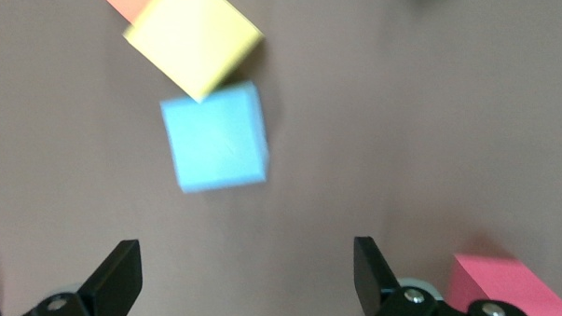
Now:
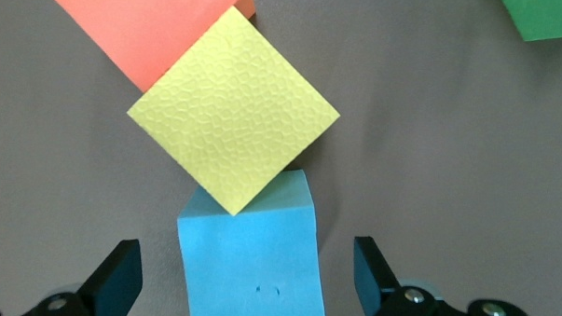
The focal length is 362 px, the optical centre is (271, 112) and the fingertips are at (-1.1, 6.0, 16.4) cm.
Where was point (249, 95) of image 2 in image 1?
[197, 19]
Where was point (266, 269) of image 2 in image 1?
[224, 139]
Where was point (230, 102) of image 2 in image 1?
[186, 24]
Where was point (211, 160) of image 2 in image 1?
[178, 64]
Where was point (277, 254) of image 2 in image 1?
[230, 129]
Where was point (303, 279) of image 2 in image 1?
[248, 144]
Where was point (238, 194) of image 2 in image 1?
[199, 87]
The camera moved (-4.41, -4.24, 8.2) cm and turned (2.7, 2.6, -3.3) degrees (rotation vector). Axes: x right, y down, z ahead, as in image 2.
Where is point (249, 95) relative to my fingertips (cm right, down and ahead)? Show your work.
Same point in image 1: (197, 19)
Lens distortion: small
With the camera's turn undone = (197, 19) rotated by (-2.7, -2.6, 3.3) degrees = (186, 32)
Disparity in x = 186 - 249 = -63 px
Pixels from centre = 186 - 271 = -85 px
Depth = (focal length · move right - pixels from centre · move ahead) / disparity = (362 · (-4.41) - (-85) · 8.2) / (-63) = (-1596.42 - (-697)) / (-63) = -899.42 / (-63) = 14.3 cm
Right of the camera = (x - centre x) · depth / focal length = (249 - 271) · 14.3 / 362 = -0.9 cm
Down from the camera = (y - centre y) · depth / focal length = (95 - 112) · 14.3 / 362 = -0.7 cm
Offset = (right, down, depth) - fingertips = (-0.9, -0.7, 14.3) - (-1.1, 6.0, 16.4) = (0.2, -6.7, -2.1) cm
Between the fingers? no
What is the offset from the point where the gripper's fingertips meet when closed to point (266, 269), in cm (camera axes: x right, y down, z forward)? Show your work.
Same point in image 1: (224, 139)
Lens distortion: small
With the camera's turn undone = (224, 139) rotated by (-2.7, -2.6, 3.3) degrees = (205, 153)
Disparity in y = 153 - 269 = -116 px
Pixels from centre = 153 - 112 = 41 px
Depth = (focal length · move down - pixels from centre · move ahead) / disparity = (362 · (-4.24) - 41 · 8.2) / (-116) = (-1534.88 - 336.2) / (-116) = -1871.08 / (-116) = 16.1 cm
Right of the camera = (x - centre x) · depth / focal length = (266 - 271) · 16.1 / 362 = -0.2 cm
Down from the camera = (y - centre y) · depth / focal length = (269 - 112) · 16.1 / 362 = 7.0 cm
Offset = (right, down, depth) - fingertips = (-0.2, 7.0, 16.1) - (-1.1, 6.0, 16.4) = (0.9, 1.0, -0.3) cm
Between the fingers? maybe
